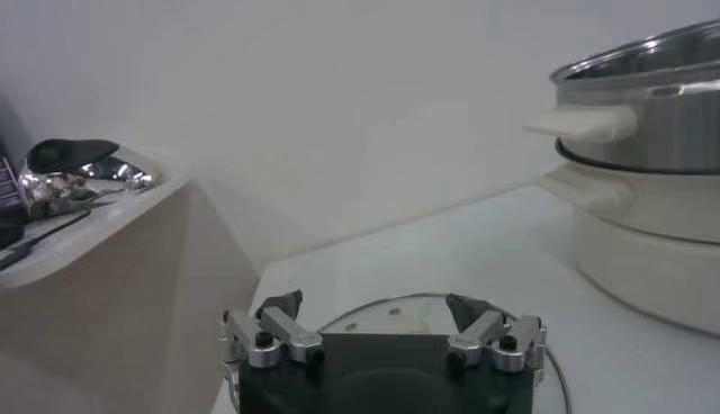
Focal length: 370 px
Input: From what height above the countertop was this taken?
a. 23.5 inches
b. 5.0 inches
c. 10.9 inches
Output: c
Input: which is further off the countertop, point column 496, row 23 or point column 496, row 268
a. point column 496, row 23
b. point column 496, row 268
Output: a
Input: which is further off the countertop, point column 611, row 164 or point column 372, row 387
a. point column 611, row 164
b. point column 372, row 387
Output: b
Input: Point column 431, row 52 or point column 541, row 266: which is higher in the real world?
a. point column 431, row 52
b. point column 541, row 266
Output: a
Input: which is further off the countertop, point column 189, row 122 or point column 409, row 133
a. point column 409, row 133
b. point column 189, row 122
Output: b
